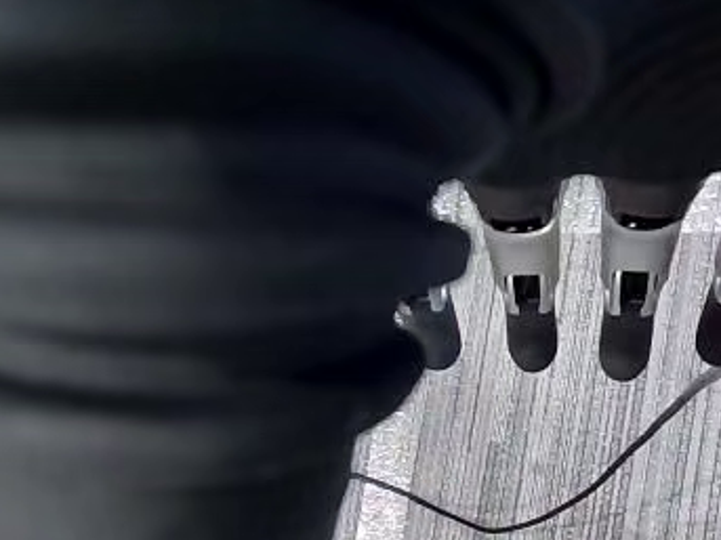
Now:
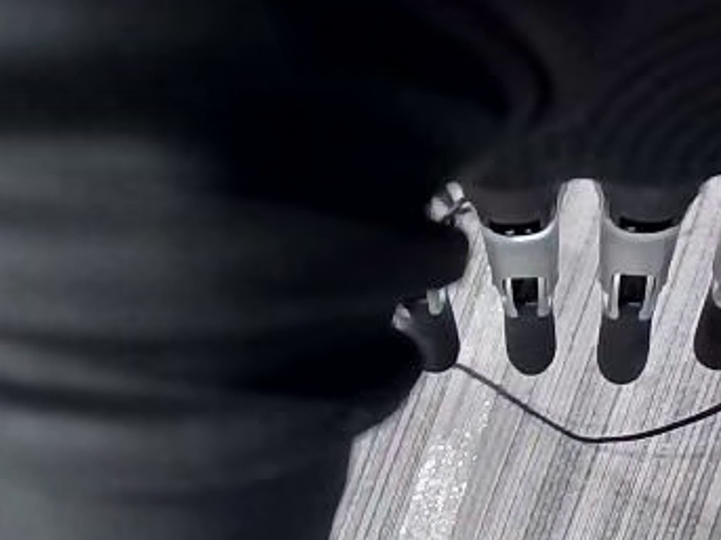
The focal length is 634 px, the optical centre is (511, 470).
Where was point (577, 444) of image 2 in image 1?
[490, 537]
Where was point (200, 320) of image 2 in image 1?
on the gripper
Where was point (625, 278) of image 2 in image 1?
on the gripper
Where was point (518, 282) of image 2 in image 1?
on the gripper
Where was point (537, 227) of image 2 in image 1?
on the gripper
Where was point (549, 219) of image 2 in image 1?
on the gripper
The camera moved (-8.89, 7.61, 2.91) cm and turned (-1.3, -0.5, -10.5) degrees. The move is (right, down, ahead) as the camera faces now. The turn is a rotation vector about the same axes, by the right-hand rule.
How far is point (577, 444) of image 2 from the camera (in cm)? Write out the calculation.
Match in image 1: (490, 537)
Lens distortion: small
Without the rotation = (490, 537) rotated by (1.3, 0.5, 10.5) degrees = (485, 518)
Shift in x = 485 - 577 = -92 px
Pixels from centre = 485 - 511 = -26 px
Depth = (focal length * move right - pixels from centre * move ahead) / shift = (634 * (-8.89) - (-26) * 2.91) / (-92) = (-5636.26 - (-75.66)) / (-92) = -5560.6 / (-92) = 60.4 cm
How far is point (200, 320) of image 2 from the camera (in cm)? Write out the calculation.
Match in image 1: it moves with the camera, so can't triangulate
Depth by eye ≈ 5.0 cm
